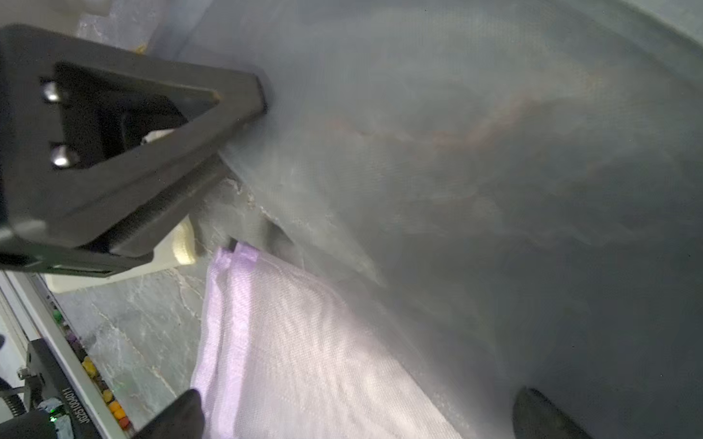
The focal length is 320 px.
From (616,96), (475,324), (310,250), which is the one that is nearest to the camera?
(616,96)

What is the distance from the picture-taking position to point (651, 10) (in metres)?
0.08

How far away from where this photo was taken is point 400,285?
0.12m

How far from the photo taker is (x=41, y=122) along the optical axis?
100 mm

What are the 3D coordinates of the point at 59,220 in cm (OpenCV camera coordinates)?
(-8.3, 0.0, 9.4)

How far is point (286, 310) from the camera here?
0.493 feet

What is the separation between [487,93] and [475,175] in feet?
0.08

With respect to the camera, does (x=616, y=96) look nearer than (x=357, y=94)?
Yes

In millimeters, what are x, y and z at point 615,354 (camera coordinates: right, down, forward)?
(71, 34, 86)

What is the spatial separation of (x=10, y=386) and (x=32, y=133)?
14.91 inches

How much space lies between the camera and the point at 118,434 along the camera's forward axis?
275mm

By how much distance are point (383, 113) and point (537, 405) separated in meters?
0.10

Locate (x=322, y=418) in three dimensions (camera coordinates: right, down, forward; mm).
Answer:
(-13, 82, 142)

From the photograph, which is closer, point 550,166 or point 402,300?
point 550,166

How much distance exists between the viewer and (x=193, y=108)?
0.447 feet

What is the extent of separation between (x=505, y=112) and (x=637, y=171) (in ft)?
0.12

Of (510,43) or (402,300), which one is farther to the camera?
(402,300)

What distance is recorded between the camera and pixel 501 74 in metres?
0.10

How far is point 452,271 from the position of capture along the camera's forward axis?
0.11 metres

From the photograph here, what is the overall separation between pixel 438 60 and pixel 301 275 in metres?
0.10

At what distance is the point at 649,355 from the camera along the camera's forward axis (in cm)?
8.2

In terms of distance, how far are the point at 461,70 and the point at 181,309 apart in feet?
0.64

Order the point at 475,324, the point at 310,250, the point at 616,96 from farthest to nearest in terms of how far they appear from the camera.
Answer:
the point at 310,250 > the point at 475,324 > the point at 616,96
